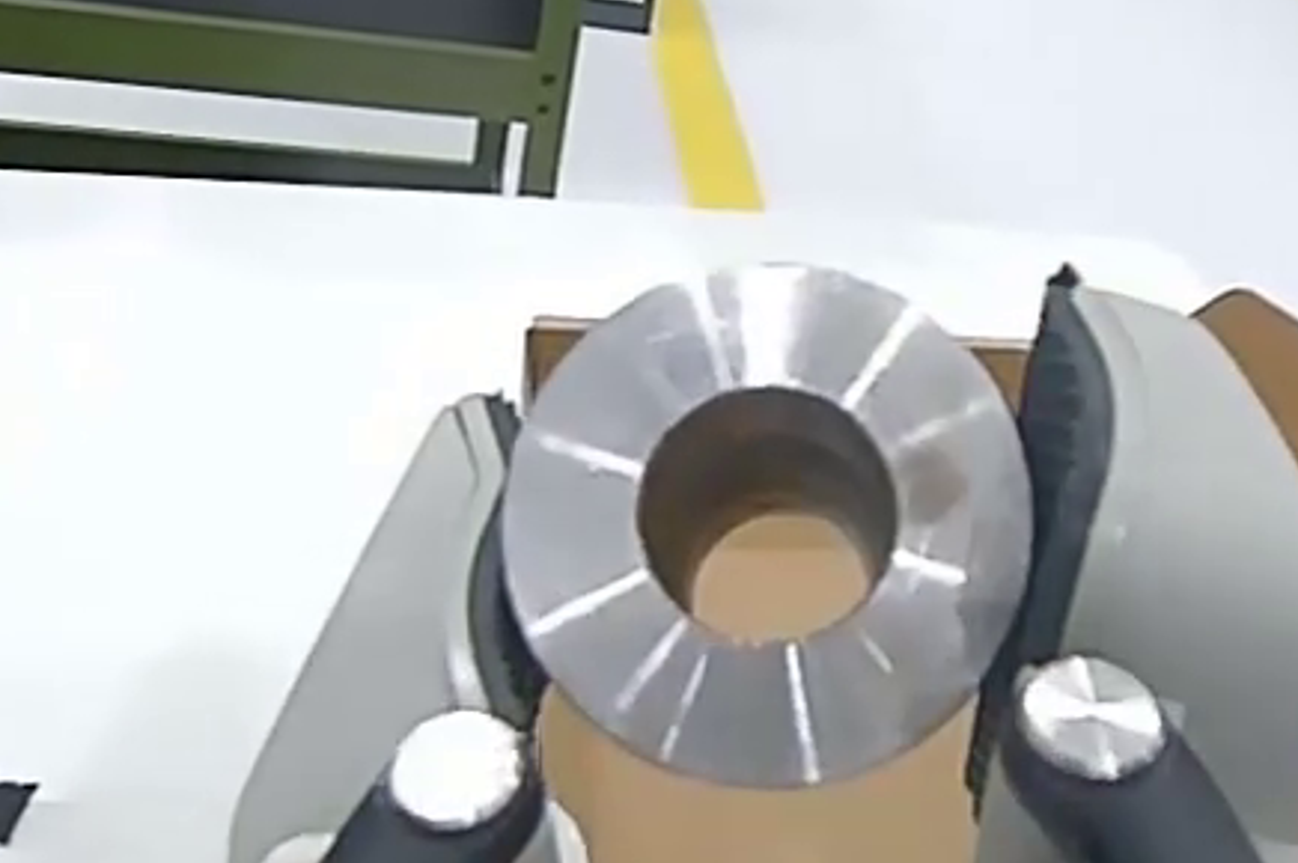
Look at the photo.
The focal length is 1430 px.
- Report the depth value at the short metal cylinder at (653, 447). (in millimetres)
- 109 mm
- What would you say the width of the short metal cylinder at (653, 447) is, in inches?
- 1.6 in
